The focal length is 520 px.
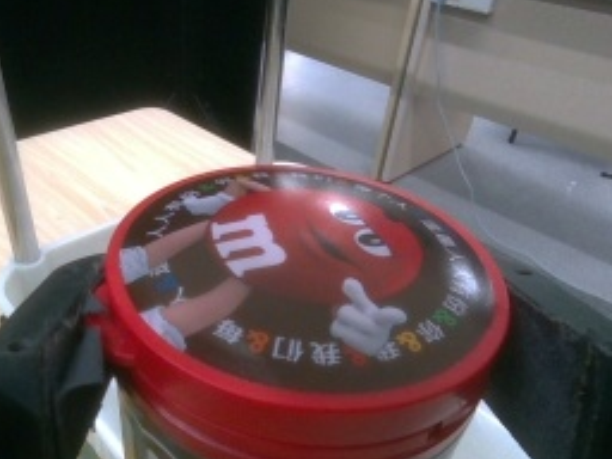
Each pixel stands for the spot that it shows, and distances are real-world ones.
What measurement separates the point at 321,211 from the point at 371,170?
5.511ft

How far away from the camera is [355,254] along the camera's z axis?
0.285 feet

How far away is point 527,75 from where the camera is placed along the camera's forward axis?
140.5 cm

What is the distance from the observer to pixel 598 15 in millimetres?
1259

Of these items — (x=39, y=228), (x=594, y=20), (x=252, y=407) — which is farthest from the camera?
(x=594, y=20)

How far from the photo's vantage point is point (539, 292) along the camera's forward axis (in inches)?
3.38

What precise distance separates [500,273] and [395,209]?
2.1 centimetres

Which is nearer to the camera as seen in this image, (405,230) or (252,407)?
(252,407)

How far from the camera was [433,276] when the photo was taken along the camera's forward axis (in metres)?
0.086

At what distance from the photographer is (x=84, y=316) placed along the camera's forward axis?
7.5 centimetres

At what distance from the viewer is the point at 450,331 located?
0.251 feet

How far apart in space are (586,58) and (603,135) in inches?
7.43

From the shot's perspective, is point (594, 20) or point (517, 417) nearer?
point (517, 417)

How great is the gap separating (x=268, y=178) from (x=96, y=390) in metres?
0.053

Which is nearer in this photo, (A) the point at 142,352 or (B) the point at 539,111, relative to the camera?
(A) the point at 142,352

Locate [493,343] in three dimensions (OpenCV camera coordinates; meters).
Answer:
(0.026, 0.016, 0.076)

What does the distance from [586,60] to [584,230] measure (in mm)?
587

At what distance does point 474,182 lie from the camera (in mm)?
1882

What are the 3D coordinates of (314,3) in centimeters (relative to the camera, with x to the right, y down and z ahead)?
(2.1, -71.2, 167.8)

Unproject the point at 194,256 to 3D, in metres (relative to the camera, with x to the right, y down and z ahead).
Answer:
(-0.018, 0.004, 0.081)

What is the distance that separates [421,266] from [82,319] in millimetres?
54

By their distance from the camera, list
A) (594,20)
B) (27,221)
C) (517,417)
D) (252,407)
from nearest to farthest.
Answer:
1. (252,407)
2. (517,417)
3. (27,221)
4. (594,20)

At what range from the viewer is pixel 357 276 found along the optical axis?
8.3cm
